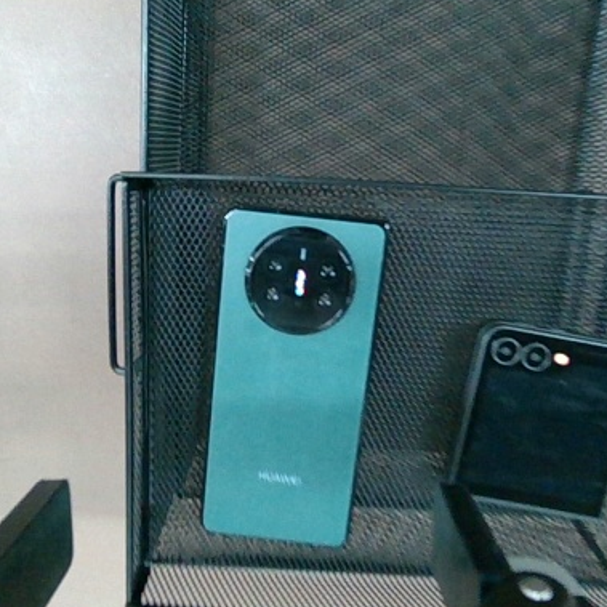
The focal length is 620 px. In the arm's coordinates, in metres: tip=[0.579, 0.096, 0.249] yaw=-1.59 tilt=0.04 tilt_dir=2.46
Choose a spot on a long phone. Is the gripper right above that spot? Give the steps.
Long phone: pixel (295, 377)
Where the gripper would land: (277, 373)
Error right in the picture ≈ 0.008 m
Error up in the picture ≈ -0.002 m
Picture right, in the arm's axes = (cos(yaw), sin(yaw)) = (cos(-1.59), sin(-1.59)) = (-0.019, -1.000)
Picture up, in the arm's axes = (-sin(yaw), cos(yaw)) = (1.000, -0.019)
Move = error right × picture right + error up × picture up = 0.008 × (-0.019, -1.000) + (-0.002) × (1.000, -0.019) = (-0.002, -0.008) m
New position = tip + move = (0.579, 0.096) + (-0.002, -0.008) = (0.577, 0.088) m
Distance to move = √((-0.002)² + (-0.008)²) = 0.008 m
Lined up (within 0.02 m)? 0.008 < 0.02, so yes
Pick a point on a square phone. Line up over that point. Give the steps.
Square phone: pixel (545, 418)
Where the gripper would land: (277, 373)
Error right in the picture ≈ 0.118 m
Error up in the picture ≈ -0.023 m
Picture right, in the arm's axes = (cos(yaw), sin(yaw)) = (cos(-1.59), sin(-1.59)) = (-0.019, -1.000)
Picture up, in the arm's axes = (-sin(yaw), cos(yaw)) = (1.000, -0.019)
Move = error right × picture right + error up × picture up = 0.118 × (-0.019, -1.000) + (-0.023) × (1.000, -0.019) = (-0.025, -0.118) m
New position = tip + move = (0.579, 0.096) + (-0.025, -0.118) = (0.554, -0.022) m
Distance to move = √((-0.025)² + (-0.118)²) = 0.121 m
Lined up before moving (within 0.02 m)? 0.121 ≥ 0.02, so no
